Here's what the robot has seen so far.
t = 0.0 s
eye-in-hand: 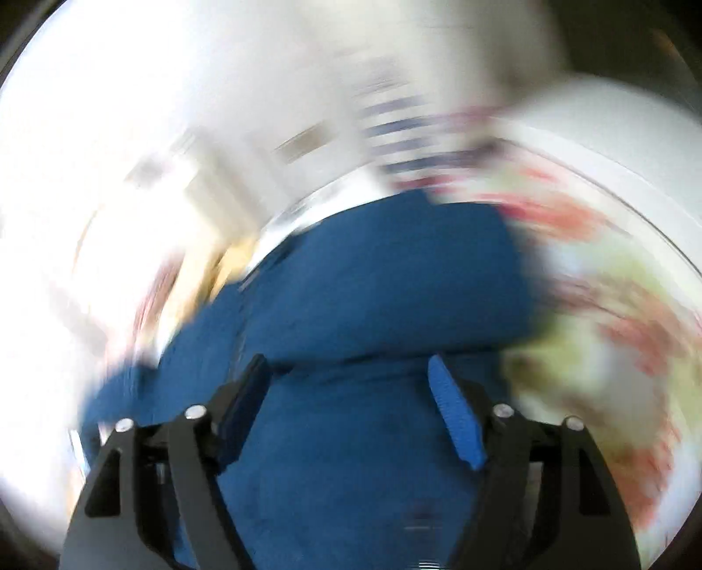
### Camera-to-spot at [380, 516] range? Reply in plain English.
It's about 12.9 centimetres away.

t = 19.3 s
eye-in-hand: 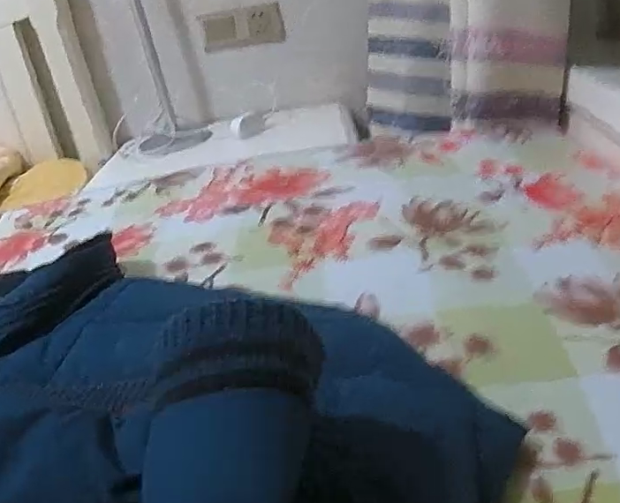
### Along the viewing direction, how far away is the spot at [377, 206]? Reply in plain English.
Somewhere near 39.1 centimetres.

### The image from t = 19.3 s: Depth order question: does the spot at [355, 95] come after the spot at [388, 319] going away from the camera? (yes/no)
yes

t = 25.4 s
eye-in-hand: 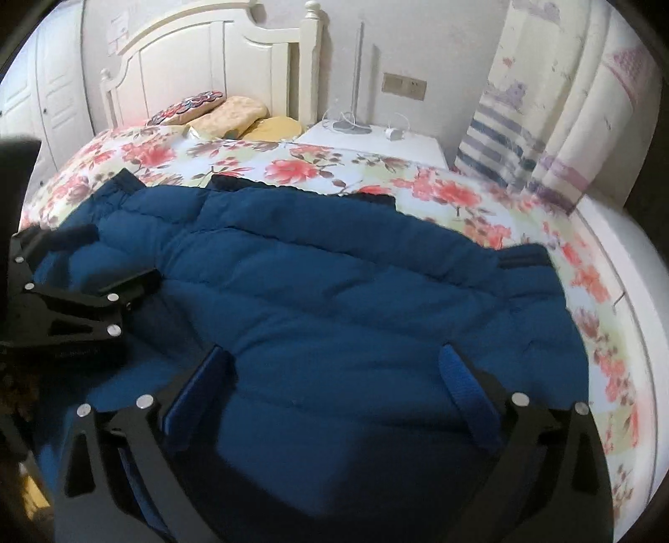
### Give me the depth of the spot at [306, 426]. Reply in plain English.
8.8 centimetres.

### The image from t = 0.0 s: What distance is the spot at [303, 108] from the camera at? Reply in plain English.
It's roughly 85.1 centimetres from the lens.

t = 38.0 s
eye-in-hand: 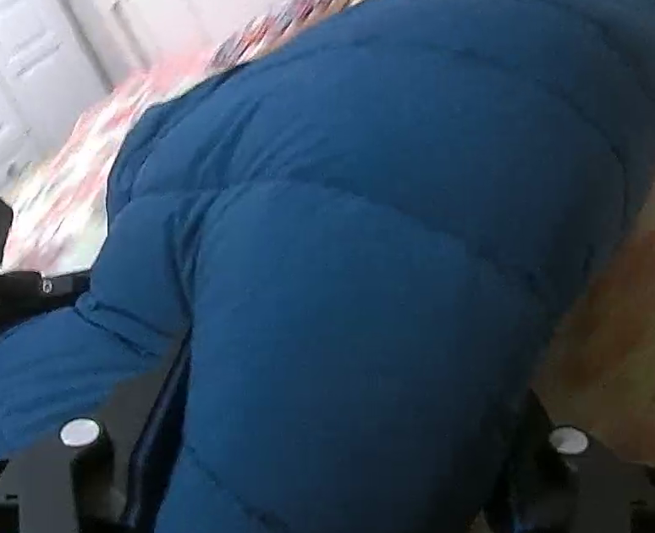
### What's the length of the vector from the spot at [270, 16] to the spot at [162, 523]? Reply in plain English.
About 116.0 centimetres, straight-line.

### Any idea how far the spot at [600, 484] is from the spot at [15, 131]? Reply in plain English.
That's roughly 250.2 centimetres.

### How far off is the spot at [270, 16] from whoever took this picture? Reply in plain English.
It's about 106.5 centimetres away.

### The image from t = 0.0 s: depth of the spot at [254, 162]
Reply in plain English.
95.7 centimetres, roughly.

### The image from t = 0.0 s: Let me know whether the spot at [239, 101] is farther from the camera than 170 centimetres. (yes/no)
no

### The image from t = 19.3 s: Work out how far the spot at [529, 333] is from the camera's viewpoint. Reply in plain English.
25.6 centimetres from the camera.

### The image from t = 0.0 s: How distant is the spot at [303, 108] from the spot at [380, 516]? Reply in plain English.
110.9 centimetres or so.

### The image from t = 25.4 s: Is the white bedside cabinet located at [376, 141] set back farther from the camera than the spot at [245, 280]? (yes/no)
yes

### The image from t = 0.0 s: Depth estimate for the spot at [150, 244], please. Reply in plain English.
I'd estimate 108.2 centimetres.

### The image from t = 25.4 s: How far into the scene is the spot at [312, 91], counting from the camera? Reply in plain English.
It's roughly 86.1 centimetres from the lens.

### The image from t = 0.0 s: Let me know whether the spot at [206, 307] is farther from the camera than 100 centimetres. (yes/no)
no

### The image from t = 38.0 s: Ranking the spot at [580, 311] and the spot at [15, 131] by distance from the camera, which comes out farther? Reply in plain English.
Probably the spot at [15, 131].

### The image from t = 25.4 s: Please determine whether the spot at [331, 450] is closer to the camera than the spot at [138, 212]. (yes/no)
yes

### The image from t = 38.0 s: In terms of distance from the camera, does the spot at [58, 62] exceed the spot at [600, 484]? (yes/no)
yes

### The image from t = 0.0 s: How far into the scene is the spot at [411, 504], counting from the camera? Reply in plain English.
Close to 12.7 centimetres.

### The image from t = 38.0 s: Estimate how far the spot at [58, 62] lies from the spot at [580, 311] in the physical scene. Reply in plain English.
It comes to 251.3 centimetres.

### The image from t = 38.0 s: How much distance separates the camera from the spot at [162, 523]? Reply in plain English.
That's 7.4 centimetres.

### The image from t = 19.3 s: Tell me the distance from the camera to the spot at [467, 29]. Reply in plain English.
Roughly 46.6 centimetres.

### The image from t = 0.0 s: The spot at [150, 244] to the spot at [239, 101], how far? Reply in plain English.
About 81.9 centimetres, straight-line.

